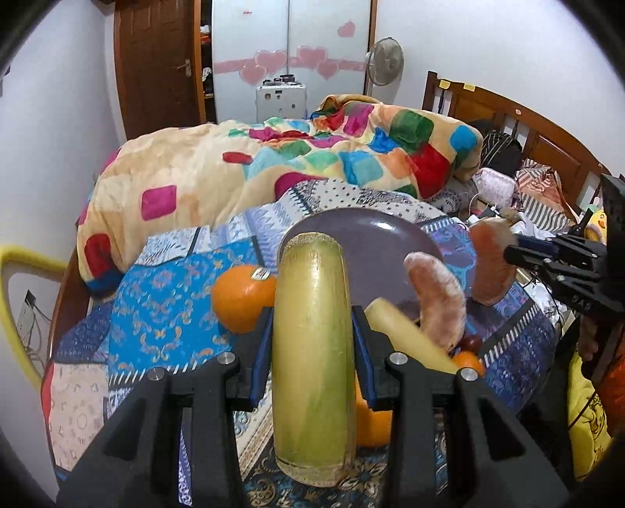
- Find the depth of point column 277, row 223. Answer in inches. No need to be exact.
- around 17 inches
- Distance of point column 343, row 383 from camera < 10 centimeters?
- yes
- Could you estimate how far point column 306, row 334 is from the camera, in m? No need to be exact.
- around 0.09 meters
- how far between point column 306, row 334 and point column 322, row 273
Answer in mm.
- around 29 millimeters
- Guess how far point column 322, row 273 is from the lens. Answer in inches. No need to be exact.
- around 4 inches
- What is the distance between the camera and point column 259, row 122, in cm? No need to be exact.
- around 152 centimeters
